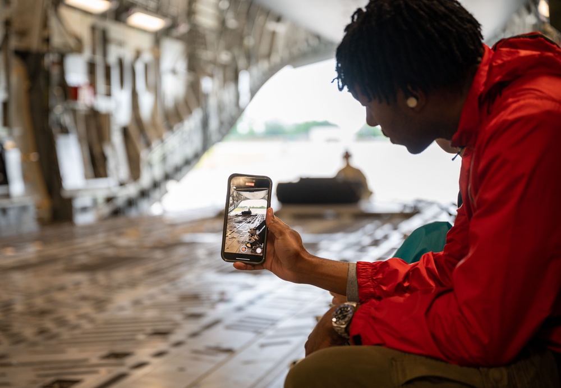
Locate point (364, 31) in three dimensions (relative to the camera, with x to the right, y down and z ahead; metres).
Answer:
(0.18, -0.34, 1.12)

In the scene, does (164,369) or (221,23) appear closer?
(164,369)

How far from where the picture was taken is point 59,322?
3.47 metres

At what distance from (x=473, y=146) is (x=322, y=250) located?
16.0 ft

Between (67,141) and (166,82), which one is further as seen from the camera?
(166,82)

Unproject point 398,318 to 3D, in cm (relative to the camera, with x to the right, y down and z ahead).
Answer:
(22, 24, 102)

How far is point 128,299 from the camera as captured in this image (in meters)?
4.03

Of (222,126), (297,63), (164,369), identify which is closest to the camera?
(164,369)

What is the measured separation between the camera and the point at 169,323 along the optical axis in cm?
338

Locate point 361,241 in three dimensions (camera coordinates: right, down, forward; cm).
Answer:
(95, 56, 631)

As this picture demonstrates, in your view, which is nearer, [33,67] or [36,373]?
[36,373]

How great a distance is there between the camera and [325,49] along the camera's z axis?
2386 centimetres

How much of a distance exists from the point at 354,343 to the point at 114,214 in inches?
432

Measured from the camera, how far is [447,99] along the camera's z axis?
42.0 inches

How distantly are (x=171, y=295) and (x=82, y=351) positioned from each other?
1.28 m

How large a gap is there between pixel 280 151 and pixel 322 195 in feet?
55.2

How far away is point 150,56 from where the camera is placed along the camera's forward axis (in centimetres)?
1253

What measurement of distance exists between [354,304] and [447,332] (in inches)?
13.1

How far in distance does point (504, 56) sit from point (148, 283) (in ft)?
13.1

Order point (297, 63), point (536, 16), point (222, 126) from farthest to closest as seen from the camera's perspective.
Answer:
point (297, 63)
point (222, 126)
point (536, 16)

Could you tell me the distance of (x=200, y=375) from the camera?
97.5 inches

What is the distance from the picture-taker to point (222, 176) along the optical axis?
701 inches

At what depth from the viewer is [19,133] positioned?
9305mm
